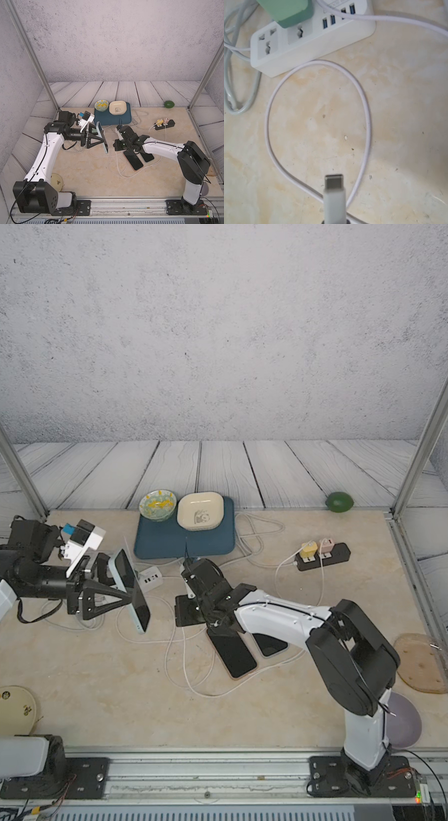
The camera sees the white power strip at column 313, row 39 at a depth of 196 mm.
The depth of point column 393, row 208 is 162 mm.
When point column 279, row 74 and point column 376, row 223 are compared by distance to the camera, the closer is point column 376, row 223.
Of point column 265, row 47 and point column 439, row 73, the shallower in depth is point column 439, row 73.
The range from the camera to point column 239, row 189 is 254 mm.
The 3D distance between the white power strip at column 313, row 39 and point column 279, row 74 comes to 82 mm.
Point column 386, row 71 lies at roughly 185 mm from the camera.
